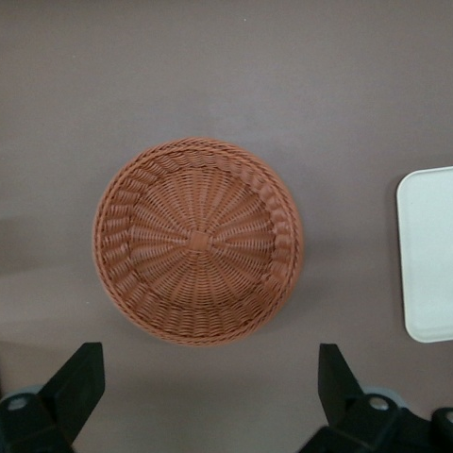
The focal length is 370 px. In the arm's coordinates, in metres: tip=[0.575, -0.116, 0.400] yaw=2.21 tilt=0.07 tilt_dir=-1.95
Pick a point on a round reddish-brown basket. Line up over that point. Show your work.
Round reddish-brown basket: at (199, 244)
Going straight down, the gripper lands at: (241, 238)
Gap right in the image: about -0.062 m
Gap up in the image: about -0.010 m
Image right, in the arm's axes = (cos(yaw), sin(yaw)) = (cos(2.21), sin(2.21)) = (-0.597, 0.803)
Image up, in the arm's axes = (-sin(yaw), cos(yaw)) = (-0.803, -0.597)
Move = gap right * image right + gap up * image up = -0.062 * (-0.597, 0.803) + (-0.010) * (-0.803, -0.597) = (0.045, -0.044) m
Target = tip + move = (0.575, -0.116) + (0.045, -0.044) = (0.620, -0.160) m
Length of the move = sqrt(0.045^2 + (-0.044)^2) = 0.063 m
Already lined up (within 0.02 m)? 0.063 >= 0.02, so no
